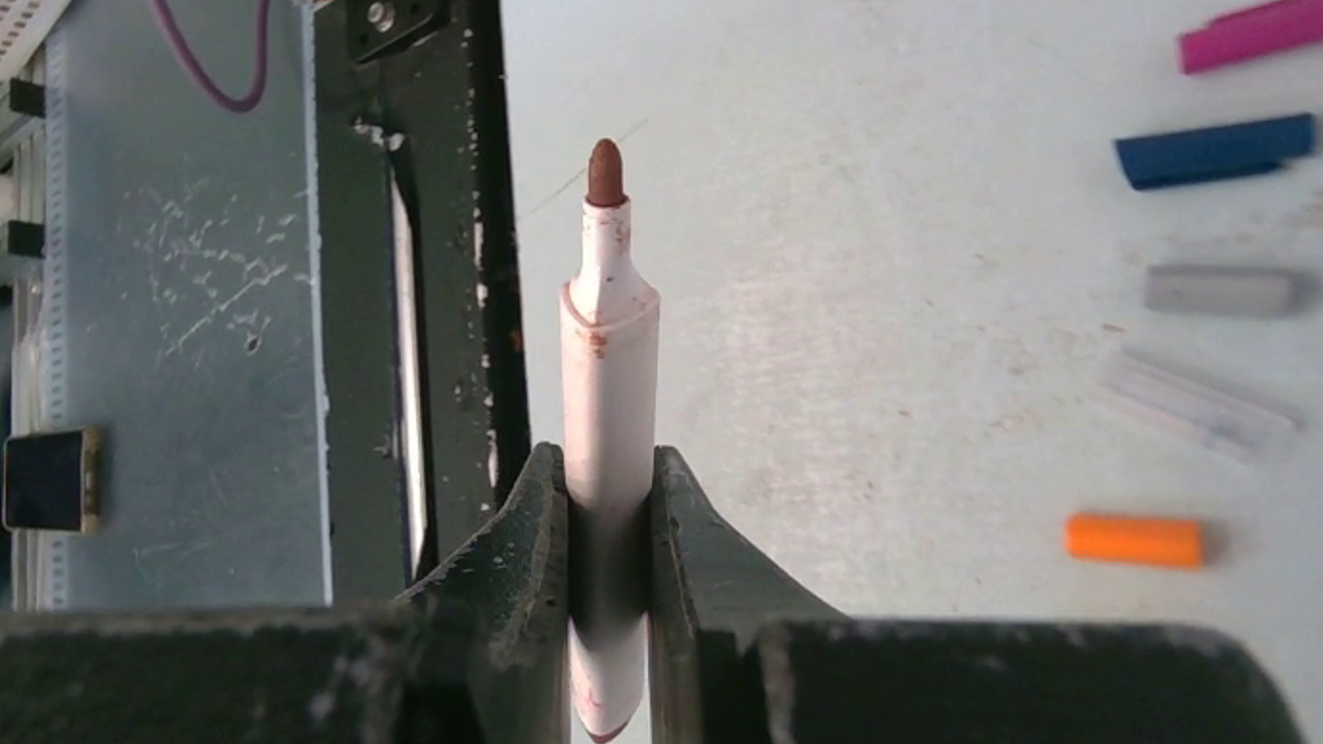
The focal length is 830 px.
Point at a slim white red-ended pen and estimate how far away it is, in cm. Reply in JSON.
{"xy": [606, 300], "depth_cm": 9.7}
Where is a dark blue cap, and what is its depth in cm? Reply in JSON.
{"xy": [1239, 150], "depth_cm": 20.5}
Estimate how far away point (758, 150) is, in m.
0.296
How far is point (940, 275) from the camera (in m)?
0.256
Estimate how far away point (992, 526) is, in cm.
24.4
